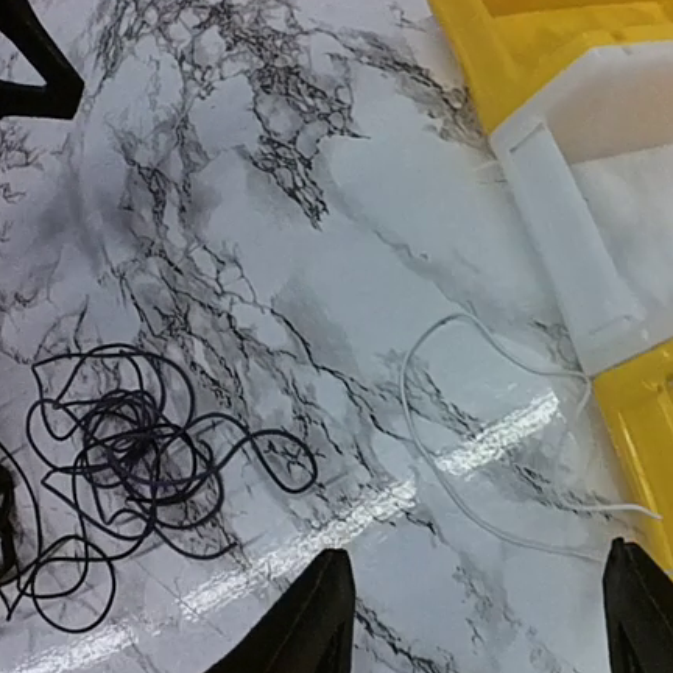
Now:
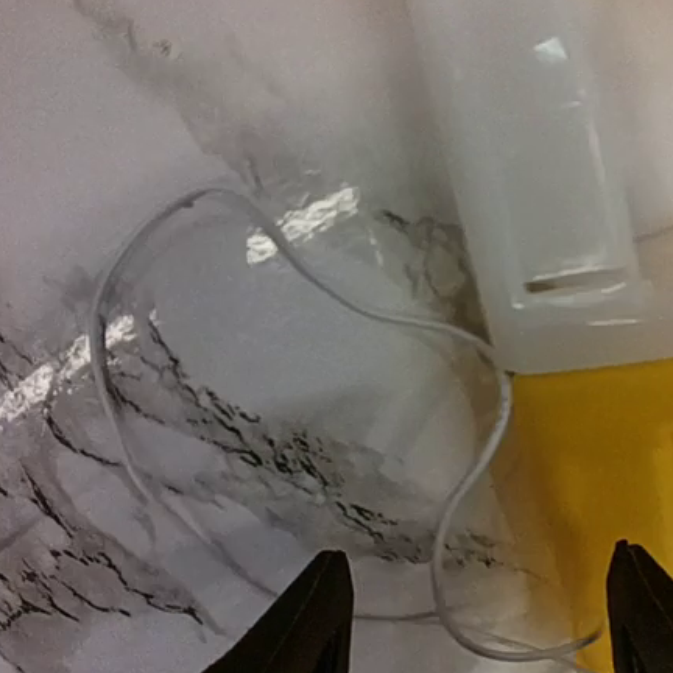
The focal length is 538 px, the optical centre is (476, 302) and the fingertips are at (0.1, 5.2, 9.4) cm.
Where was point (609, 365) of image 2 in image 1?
[626, 358]
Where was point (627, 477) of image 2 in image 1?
[648, 416]
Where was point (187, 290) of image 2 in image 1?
[444, 359]
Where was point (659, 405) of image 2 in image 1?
[650, 372]
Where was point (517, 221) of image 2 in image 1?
[581, 305]
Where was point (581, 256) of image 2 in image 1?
[607, 312]
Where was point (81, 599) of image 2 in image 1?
[369, 513]
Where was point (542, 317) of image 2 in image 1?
[596, 344]
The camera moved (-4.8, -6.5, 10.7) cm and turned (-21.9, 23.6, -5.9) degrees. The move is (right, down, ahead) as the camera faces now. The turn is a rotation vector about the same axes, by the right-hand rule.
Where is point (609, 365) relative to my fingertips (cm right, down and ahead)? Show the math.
Same point in image 1: (626, 358)
Lens distortion: small
With the camera's turn undone = (626, 358) rotated by (21.9, -23.6, 5.9) degrees = (403, 151)
Disparity in y = 151 - 365 = -214 px
Pixels from centre = 151 - 302 = -151 px
Depth = (focal length * move down - pixels from centre * move ahead) / disparity = (538 * (-6.5) - (-151) * 10.7) / (-214) = (-3497 - (-1615.7)) / (-214) = -1881.3 / (-214) = 8.8 cm
Right of the camera = (x - centre x) * depth / focal length = (609 - 476) * 8.8 / 538 = 2.2 cm
Down from the camera = (y - centre y) * depth / focal length = (365 - 302) * 8.8 / 538 = 1.0 cm
From the fingertips = (right, down, depth) - fingertips = (2.2, 1.0, 8.8) - (0.1, 5.2, 9.4) = (2.1, -4.2, -0.6) cm
If I closed now, would that point be between the fingertips? no
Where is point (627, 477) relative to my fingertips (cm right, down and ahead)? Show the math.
Same point in image 1: (648, 416)
Lens distortion: noticeable, but triangulation still works here
With the camera's turn undone = (648, 416) rotated by (21.9, -23.6, 5.9) degrees = (417, 210)
Disparity in y = 210 - 477 = -267 px
Pixels from centre = 210 - 302 = -92 px
Depth = (focal length * move down - pixels from centre * move ahead) / disparity = (538 * (-6.5) - (-92) * 10.7) / (-267) = (-3497 - (-984.4)) / (-267) = -2512.6 / (-267) = 9.4 cm
Right of the camera ≈ 2.8 cm
Down from the camera ≈ 3.3 cm
From the fingertips = (right, down, depth) - fingertips = (2.8, 3.3, 9.4) - (0.1, 5.2, 9.4) = (2.7, -1.9, 0.0) cm
If I closed now, would that point be between the fingertips? maybe
